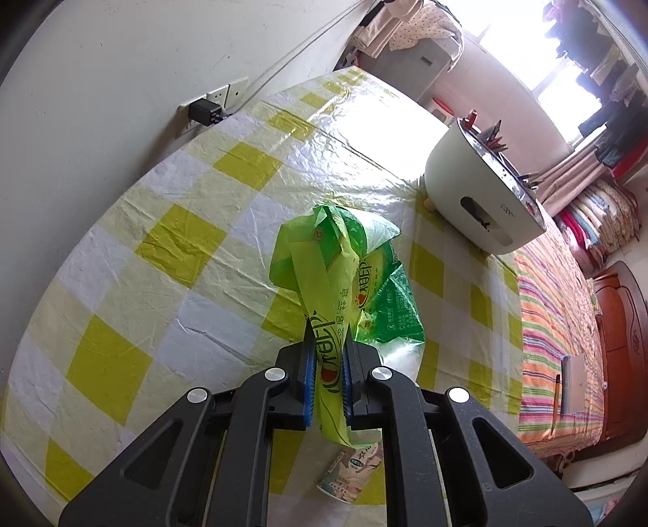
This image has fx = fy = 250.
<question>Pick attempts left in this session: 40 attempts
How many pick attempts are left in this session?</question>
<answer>There are 40 attempts left.</answer>
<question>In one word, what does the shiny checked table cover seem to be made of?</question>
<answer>Plastic</answer>
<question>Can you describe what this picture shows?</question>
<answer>A black gripper reaches towards a crumpled green packet on a table with a yellow-green and white checked cover, with a white container nearby and a bed and hanging clothes in the background.</answer>
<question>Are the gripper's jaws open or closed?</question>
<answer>Partly open, around the packet</answer>
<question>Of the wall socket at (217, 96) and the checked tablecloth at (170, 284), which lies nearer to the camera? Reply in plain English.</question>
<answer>The checked tablecloth, it seems.</answer>
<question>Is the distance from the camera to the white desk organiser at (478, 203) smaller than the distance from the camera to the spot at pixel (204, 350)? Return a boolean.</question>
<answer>false</answer>
